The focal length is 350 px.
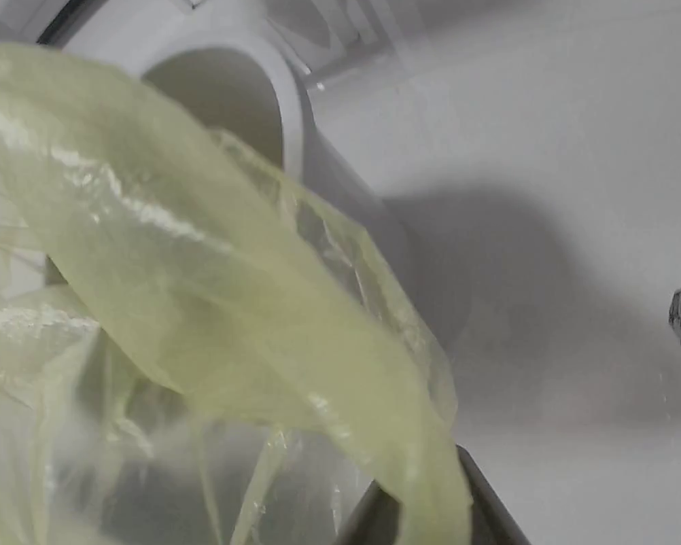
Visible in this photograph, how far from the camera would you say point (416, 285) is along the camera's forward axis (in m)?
0.34

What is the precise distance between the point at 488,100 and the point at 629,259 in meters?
0.22

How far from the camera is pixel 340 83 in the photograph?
42.1 centimetres

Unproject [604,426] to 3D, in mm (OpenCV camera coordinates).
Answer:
(224, 140, 238)

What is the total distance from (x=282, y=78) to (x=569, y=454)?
35.0 centimetres

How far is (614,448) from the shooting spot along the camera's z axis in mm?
230

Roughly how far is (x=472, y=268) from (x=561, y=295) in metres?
0.09

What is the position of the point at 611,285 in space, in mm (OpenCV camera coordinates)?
(236, 13, 252)

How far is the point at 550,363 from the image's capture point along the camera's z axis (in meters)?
0.27

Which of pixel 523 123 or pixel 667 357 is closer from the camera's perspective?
pixel 667 357

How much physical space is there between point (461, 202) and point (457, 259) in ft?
0.19

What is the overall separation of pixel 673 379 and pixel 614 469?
0.323 ft

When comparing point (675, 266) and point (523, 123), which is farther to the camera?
point (523, 123)

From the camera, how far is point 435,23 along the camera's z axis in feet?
1.23

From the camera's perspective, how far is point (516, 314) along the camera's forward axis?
0.29m

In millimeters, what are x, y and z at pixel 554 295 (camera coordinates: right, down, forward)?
(188, 22, 275)

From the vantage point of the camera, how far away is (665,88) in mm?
237

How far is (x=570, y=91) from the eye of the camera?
28.7 centimetres

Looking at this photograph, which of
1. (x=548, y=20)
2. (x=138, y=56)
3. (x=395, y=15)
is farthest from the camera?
(x=138, y=56)

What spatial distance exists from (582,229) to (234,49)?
30.4cm

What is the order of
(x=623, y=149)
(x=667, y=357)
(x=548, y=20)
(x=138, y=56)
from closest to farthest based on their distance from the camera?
1. (x=667, y=357)
2. (x=623, y=149)
3. (x=548, y=20)
4. (x=138, y=56)

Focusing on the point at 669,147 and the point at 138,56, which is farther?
the point at 138,56

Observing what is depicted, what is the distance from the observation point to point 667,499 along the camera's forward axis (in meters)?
0.20
